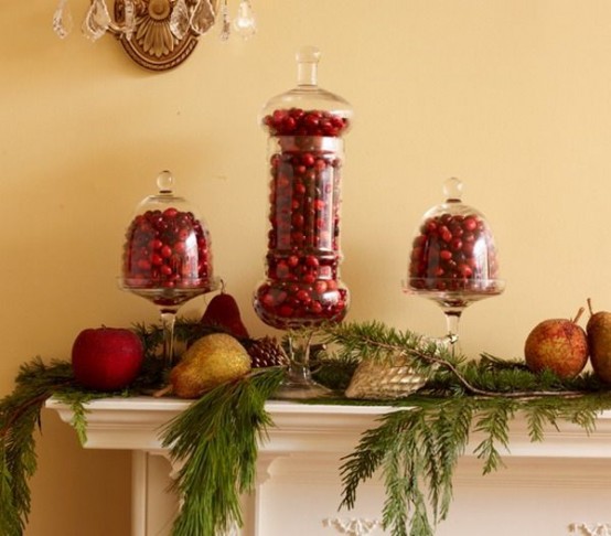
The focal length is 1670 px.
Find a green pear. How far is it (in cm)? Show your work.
Location: (208, 365)
Edge pixels: (171, 385), (243, 346)
Size in the image = √((243 − 171)² + (385 − 346)²) = 82 px
Real size ≈ 8.9 cm
Distance = focal length × real size / size in the image = 1670 × 8.9 / 82 = 181.3 cm
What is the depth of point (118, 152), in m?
2.057
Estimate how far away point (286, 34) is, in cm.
206.0
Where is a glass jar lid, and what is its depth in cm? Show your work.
Location: (307, 105)
Edge pixels: (291, 135), (319, 51)
Size in the image = √((319 − 291)² + (135 − 51)²) = 89 px
Real size ≈ 10.0 cm
Distance = focal length × real size / size in the image = 1670 × 10.0 / 89 = 187.6 cm
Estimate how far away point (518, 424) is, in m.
1.809
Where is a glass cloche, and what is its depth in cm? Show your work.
Location: (168, 255)
Edge pixels: (163, 171), (170, 365)
Size in the image = √((170 − 163)² + (365 − 171)²) = 194 px
Real size ≈ 21.9 cm
Distance = focal length × real size / size in the image = 1670 × 21.9 / 194 = 188.5 cm
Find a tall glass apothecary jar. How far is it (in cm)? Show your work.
Location: (303, 208)
Edge pixels: (287, 397), (310, 46)
Size in the image = √((310 − 287)² + (397 − 46)²) = 352 px
Real size ≈ 39.2 cm
Distance = focal length × real size / size in the image = 1670 × 39.2 / 352 = 186.0 cm
